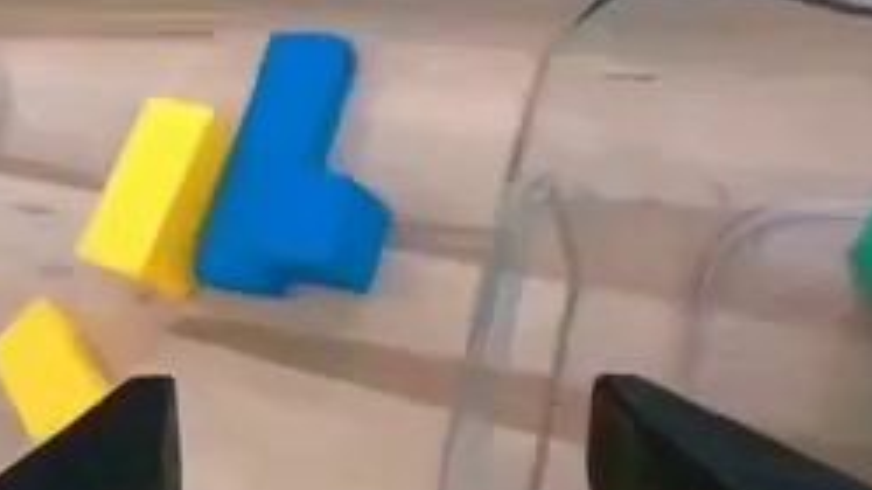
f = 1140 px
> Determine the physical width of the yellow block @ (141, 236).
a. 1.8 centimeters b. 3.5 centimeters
b.
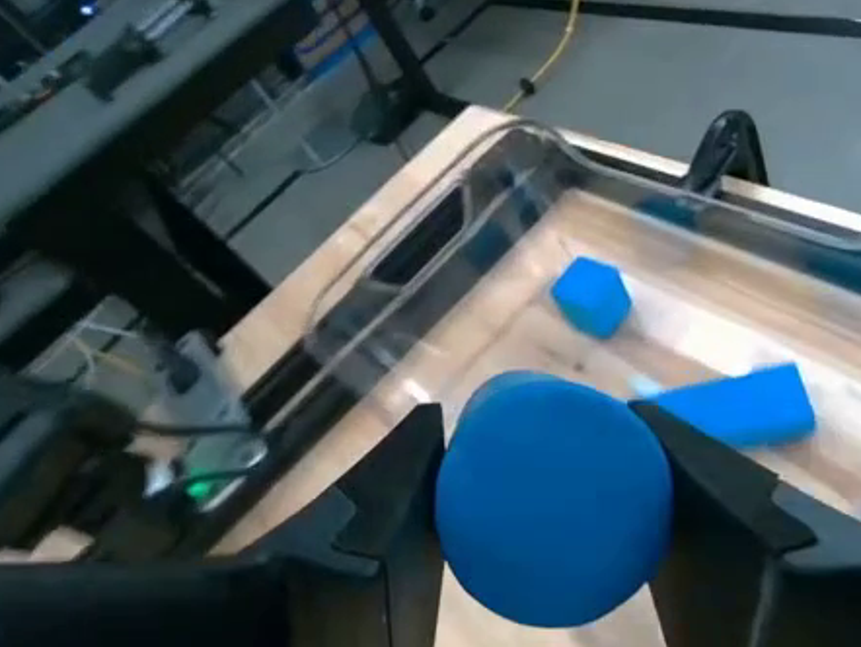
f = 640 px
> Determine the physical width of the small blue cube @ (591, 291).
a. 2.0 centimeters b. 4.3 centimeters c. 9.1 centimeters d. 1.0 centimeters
b.
